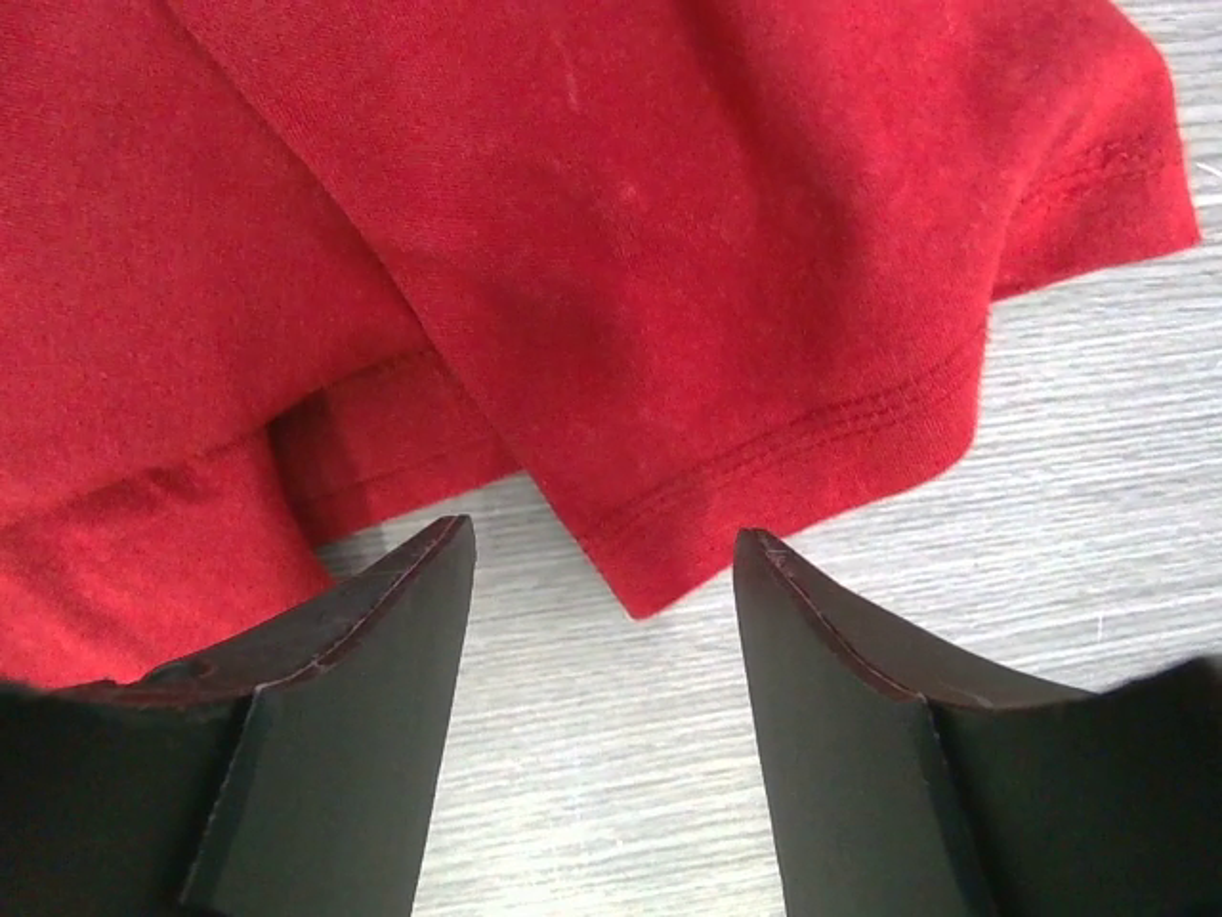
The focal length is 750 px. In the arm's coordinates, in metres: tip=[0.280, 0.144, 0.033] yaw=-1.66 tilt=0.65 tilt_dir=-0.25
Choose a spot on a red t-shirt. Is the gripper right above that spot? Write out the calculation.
Red t-shirt: pixel (346, 262)
Where the gripper would land: (592, 522)
Offset right in the image ≈ -0.045 m
Offset up in the image ≈ 0.054 m
Image right, in the arm's axes = (cos(yaw), sin(yaw)) = (cos(-1.66), sin(-1.66)) = (-0.089, -0.996)
Image up, in the arm's axes = (-sin(yaw), cos(yaw)) = (0.996, -0.089)
Move = offset right × image right + offset up × image up = -0.045 × (-0.089, -0.996) + 0.054 × (0.996, -0.089) = (0.058, 0.040) m
New position = tip + move = (0.280, 0.144) + (0.058, 0.040) = (0.338, 0.184) m
Length of the move = √(0.058² + 0.040²) = 0.070 m
Lined up (within 0.02 m)? 0.070 ≥ 0.02, so no
